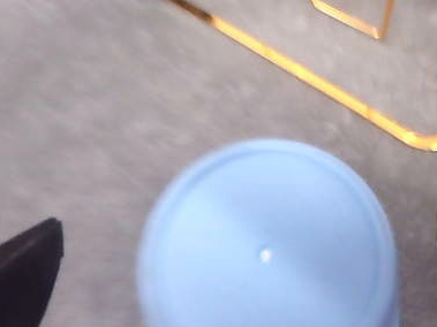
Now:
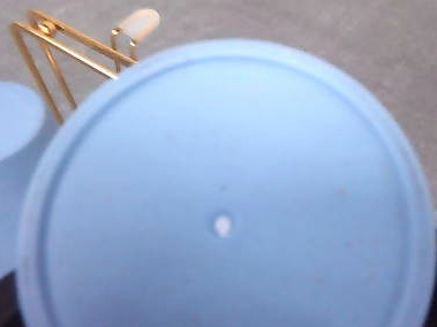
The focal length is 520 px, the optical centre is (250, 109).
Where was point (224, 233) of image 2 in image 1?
moved
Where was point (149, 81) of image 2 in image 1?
moved
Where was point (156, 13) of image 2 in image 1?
out of view
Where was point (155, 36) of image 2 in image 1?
out of view
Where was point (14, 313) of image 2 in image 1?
on the gripper
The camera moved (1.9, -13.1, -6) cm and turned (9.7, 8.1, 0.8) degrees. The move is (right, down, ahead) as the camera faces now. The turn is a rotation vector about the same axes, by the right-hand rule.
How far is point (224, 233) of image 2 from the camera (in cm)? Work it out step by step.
In image 1: it moved, so can't triangulate
Estimated depth ≈ 7.4 cm
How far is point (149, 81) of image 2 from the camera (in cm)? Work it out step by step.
In image 1: it moved, so can't triangulate
Estimated depth ≈ 8.1 cm
